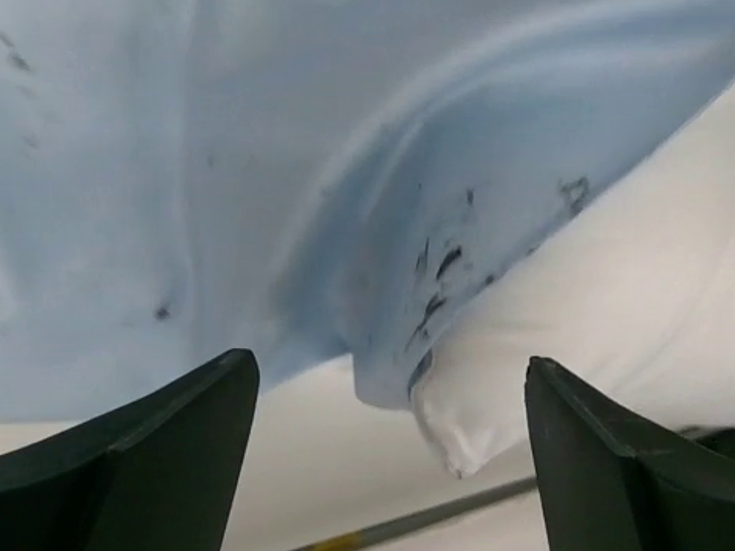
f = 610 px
Distance from camera: which is greater, the point at (393, 502) or the point at (280, 249)? The point at (393, 502).
depth of the point at (88, 396)
(in meters) Approx. 0.307 meters.
I'd like the distance from the camera to the point at (717, 361). (in meters) Approx. 0.246 meters.
What's the z-distance of the point at (672, 71) from the camera (meters)? Approx. 0.214 meters.
Is the point at (42, 19) less than 0.1 meters away from where the picture was taken? True or false? False.
I need the actual distance from the point at (280, 249) to the point at (42, 19), not the on-screen one. (in meters) Approx. 0.142 meters.
From the camera, how far is the point at (197, 76) (meters)? Approx. 0.284 meters.
